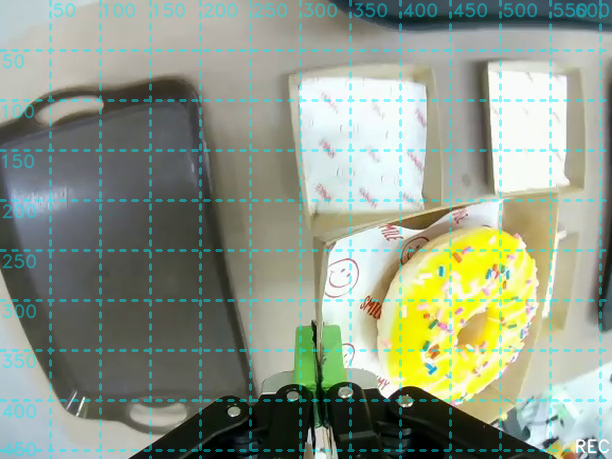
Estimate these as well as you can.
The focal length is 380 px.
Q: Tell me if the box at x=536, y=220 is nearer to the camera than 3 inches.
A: No.
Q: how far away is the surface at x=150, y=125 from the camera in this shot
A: Approx. 13.4 inches.
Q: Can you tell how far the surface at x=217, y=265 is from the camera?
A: Approx. 15.1 inches.
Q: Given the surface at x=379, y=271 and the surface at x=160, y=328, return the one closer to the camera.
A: The surface at x=379, y=271.
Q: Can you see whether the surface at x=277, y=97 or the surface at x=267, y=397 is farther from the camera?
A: The surface at x=277, y=97.
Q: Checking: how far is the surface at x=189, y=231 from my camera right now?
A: Approx. 14.6 inches.
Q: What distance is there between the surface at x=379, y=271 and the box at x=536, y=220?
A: Approx. 3.4 inches.
